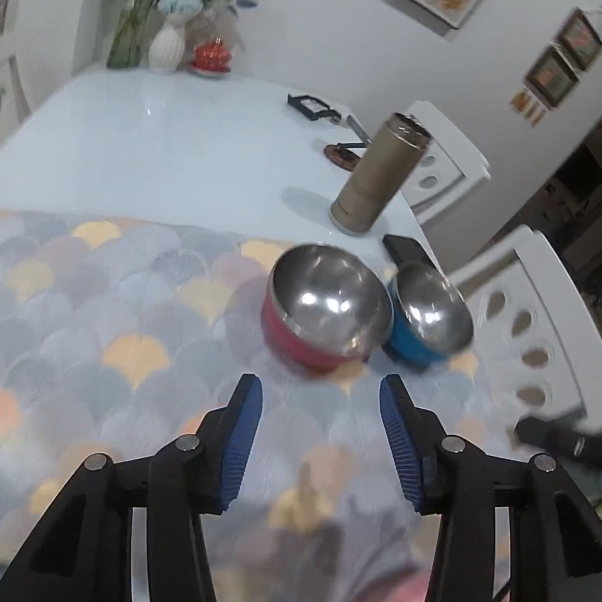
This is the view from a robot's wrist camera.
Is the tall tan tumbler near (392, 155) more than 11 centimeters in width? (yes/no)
No.
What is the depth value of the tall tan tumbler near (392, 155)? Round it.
Approximately 37 centimeters.
